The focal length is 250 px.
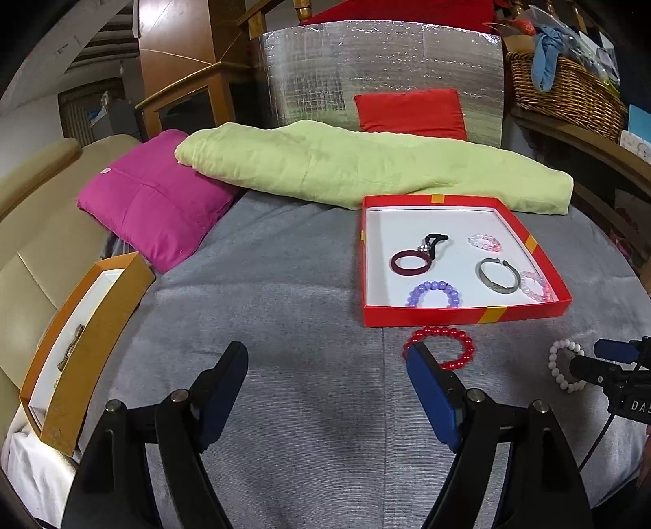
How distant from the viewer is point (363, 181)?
0.42 m

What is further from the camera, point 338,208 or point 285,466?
point 338,208

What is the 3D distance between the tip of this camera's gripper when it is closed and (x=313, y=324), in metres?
0.14

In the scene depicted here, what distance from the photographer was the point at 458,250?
0.32 m

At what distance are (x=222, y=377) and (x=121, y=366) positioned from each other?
1.006ft

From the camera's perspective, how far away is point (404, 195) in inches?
16.32

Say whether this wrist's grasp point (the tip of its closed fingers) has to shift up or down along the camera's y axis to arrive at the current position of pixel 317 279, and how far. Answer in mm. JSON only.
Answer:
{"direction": "up", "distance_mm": 35}

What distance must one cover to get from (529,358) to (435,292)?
135 mm

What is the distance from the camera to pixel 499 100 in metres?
0.62

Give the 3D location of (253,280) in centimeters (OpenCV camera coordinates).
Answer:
(-9.7, 0.2, 33.0)

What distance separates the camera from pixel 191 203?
0.43 metres

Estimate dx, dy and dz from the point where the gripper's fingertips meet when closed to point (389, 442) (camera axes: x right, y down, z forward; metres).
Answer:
(0.051, 0.094, 0.033)

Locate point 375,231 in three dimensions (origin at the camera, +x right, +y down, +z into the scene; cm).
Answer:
(7.9, -7.6, 38.1)

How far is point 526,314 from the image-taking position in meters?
0.21

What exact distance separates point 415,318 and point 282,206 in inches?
14.01

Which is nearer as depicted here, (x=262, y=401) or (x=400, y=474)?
(x=400, y=474)

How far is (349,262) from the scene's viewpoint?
339 mm

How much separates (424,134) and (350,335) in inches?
32.55

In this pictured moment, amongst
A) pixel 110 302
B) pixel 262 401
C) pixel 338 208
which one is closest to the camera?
pixel 262 401

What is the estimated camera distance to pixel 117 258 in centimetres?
36.2

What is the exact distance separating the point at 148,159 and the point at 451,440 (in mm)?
678

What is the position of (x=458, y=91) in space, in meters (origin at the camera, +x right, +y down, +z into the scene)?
(0.528, -0.744, 0.672)

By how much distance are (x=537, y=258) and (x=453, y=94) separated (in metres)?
0.82

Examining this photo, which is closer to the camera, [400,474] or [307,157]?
[400,474]

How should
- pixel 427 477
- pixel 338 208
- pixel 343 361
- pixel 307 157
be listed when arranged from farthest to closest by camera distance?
pixel 338 208
pixel 307 157
pixel 343 361
pixel 427 477

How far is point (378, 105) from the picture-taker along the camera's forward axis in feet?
2.50

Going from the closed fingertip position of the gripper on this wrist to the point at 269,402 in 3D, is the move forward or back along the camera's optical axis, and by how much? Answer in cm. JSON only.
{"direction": "forward", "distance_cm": 7.0}
